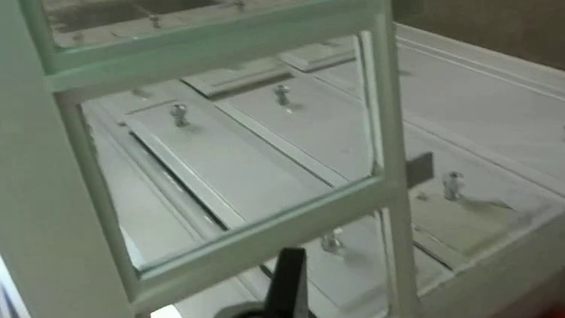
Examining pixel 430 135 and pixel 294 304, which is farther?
pixel 430 135

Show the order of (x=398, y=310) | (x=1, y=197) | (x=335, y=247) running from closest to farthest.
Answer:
(x=1, y=197)
(x=398, y=310)
(x=335, y=247)

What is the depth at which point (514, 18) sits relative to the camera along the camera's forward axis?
1.117m

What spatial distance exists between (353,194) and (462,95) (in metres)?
0.669

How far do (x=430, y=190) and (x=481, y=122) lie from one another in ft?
0.744

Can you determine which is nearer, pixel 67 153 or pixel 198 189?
pixel 67 153

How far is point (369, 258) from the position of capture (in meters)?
0.593

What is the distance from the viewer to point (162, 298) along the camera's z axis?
1.107 feet

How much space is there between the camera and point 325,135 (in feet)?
2.959

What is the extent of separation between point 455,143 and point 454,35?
0.546 metres

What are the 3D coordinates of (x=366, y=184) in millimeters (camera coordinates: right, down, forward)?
(61, 18, 394)

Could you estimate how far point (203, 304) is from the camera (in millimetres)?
561

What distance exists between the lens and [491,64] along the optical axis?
43.14 inches

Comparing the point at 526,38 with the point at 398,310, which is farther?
the point at 526,38

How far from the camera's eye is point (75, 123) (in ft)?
0.952

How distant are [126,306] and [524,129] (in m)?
0.718

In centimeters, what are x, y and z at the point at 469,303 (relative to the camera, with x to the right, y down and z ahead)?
(18.3, 14.2, 51.8)

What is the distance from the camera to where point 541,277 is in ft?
1.903

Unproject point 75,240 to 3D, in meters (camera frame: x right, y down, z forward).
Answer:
(-0.108, 0.043, 0.307)

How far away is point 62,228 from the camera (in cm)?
30.2

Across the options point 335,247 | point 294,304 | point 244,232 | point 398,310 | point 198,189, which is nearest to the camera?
point 294,304

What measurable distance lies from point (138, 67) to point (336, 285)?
1.128 ft

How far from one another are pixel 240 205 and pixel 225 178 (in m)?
0.078
